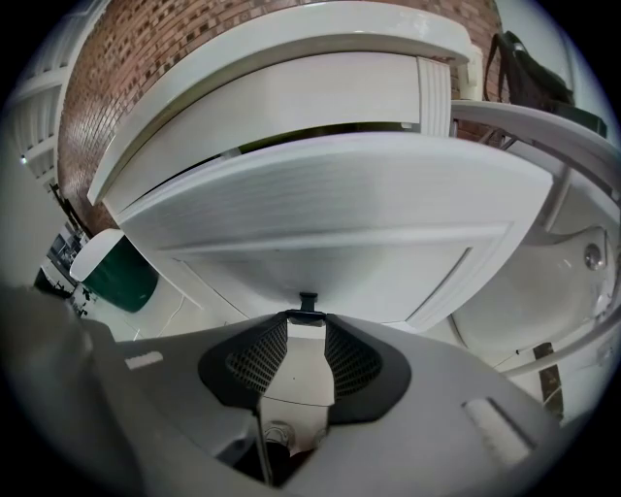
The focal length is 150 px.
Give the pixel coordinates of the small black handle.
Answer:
(309, 303)

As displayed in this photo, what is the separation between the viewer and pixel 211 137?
17.4cm

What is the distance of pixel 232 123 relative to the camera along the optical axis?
0.532 ft

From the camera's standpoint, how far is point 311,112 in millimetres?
150

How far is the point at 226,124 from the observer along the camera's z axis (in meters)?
0.162

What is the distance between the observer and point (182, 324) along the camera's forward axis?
24.52 inches
